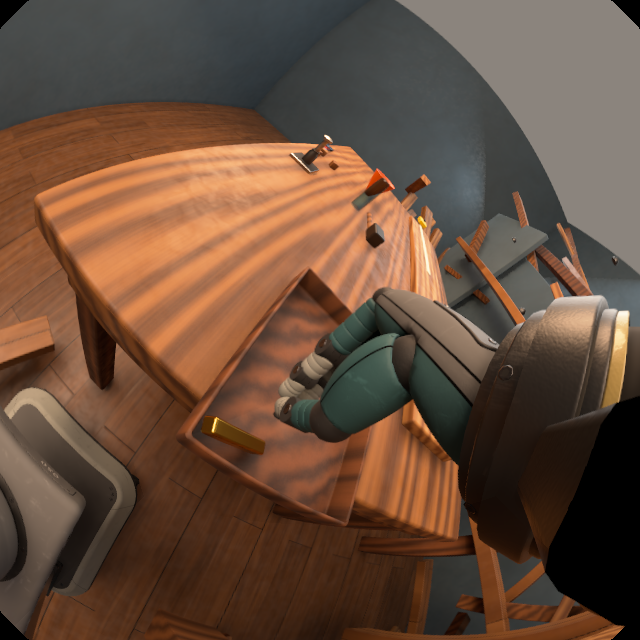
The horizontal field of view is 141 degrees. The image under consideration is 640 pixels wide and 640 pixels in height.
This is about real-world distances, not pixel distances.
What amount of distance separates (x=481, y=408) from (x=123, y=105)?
8.399 ft

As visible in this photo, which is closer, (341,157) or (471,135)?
(341,157)

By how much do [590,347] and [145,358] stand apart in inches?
11.82

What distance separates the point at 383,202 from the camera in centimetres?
126.6

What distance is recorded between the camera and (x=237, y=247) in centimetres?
36.1

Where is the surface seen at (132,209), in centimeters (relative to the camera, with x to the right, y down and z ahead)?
(-24.0, -14.1, 25.2)

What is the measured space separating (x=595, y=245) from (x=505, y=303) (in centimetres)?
236.7

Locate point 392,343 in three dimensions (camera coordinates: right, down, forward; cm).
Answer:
(2.3, 0.7, 7.9)

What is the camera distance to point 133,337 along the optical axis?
21.0 cm

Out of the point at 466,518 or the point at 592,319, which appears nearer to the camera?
the point at 592,319

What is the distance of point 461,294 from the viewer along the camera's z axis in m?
1.808

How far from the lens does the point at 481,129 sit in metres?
2.138

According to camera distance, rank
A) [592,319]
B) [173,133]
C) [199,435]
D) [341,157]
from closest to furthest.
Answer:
[592,319] → [199,435] → [341,157] → [173,133]

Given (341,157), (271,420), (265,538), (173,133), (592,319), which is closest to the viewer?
(592,319)

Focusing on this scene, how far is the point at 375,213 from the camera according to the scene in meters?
1.012

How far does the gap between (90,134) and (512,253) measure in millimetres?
3082

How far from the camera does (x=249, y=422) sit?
0.251m

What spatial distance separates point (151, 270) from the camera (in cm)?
24.7

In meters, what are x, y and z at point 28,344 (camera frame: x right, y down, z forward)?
(-0.808, 0.068, 0.391)

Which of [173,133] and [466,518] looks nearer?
[466,518]

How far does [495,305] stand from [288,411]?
190.7 centimetres

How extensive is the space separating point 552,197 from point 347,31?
11.203 ft

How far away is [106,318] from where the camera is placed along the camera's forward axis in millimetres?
211
